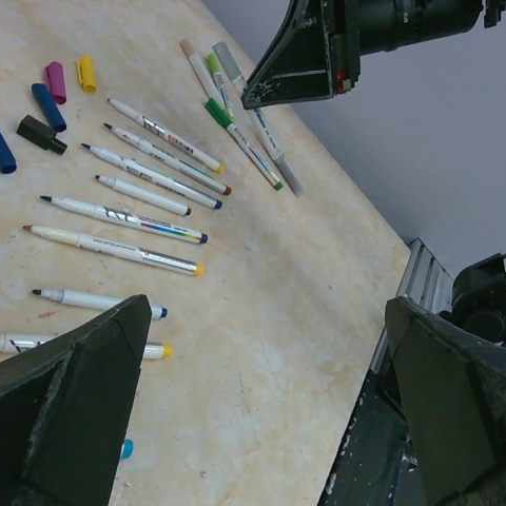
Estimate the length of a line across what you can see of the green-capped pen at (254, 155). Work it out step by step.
Actual size ≈ 13.9 cm
Edge pixels: (207, 101), (282, 187)
Size in the image = √((282 − 207)² + (187 − 101)²) = 114 px
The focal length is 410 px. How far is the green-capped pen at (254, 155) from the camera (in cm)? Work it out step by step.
Distance = focal length × actual size ÷ size in the image = 410 × 13.9 ÷ 114 = 50.0 cm
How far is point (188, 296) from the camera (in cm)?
32.6
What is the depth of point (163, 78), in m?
0.479
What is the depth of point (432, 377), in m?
0.105
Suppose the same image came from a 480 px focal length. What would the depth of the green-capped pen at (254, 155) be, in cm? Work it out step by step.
Distance = focal length × actual size ÷ size in the image = 480 × 13.9 ÷ 114 = 58.5 cm
